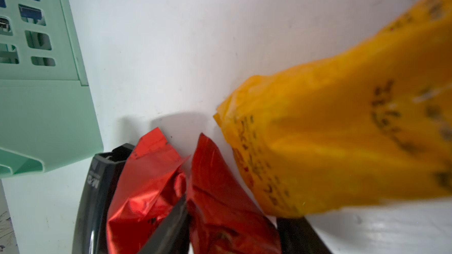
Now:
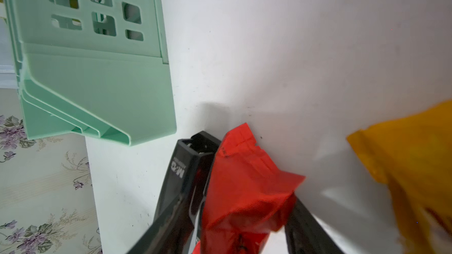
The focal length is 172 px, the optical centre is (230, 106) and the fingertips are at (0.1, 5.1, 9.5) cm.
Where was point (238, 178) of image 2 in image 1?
[141, 172]
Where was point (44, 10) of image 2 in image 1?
out of view
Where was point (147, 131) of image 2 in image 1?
[66, 153]
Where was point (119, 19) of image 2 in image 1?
[22, 47]
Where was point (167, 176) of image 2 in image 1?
[84, 190]
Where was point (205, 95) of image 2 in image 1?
[124, 109]
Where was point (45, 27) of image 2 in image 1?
out of view
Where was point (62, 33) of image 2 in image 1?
out of view
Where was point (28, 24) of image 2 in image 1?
out of view
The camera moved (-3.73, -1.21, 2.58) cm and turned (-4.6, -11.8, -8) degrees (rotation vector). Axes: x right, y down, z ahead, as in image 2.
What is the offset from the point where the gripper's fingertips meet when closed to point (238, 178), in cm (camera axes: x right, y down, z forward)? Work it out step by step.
Same point in image 1: (141, 172)
Lens distortion: small
With the camera's turn undone = (141, 172) rotated by (4.6, 11.8, 8) degrees = (177, 143)
Disparity in x = 177 - 238 = -61 px
Pixels from centre = 177 - 230 = -53 px
Depth = (focal length * move right - pixels from centre * move ahead) / disparity = (172 * (-3.73) - (-53) * 2.58) / (-61) = (-641.56 - (-136.74)) / (-61) = -504.82 / (-61) = 8.3 cm
Right of the camera ≈ 0.4 cm
Down from the camera ≈ 3.2 cm
From the fingertips = (right, down, depth) - fingertips = (0.4, 3.2, 8.3) - (0.1, 5.1, 9.5) = (0.3, -1.9, -1.2) cm
Is that point where the fingertips would close? no
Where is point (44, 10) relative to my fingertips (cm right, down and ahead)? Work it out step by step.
Same point in image 1: out of view, so can't triangulate
Depth ≈ 10.2 cm
Right of the camera ≈ -11.1 cm
Down from the camera ≈ -5.4 cm
From the fingertips = (right, down, depth) - fingertips = (-11.1, -5.4, 10.2) - (0.1, 5.1, 9.5) = (-11.2, -10.5, 0.7) cm
Is that point where the fingertips would close? no
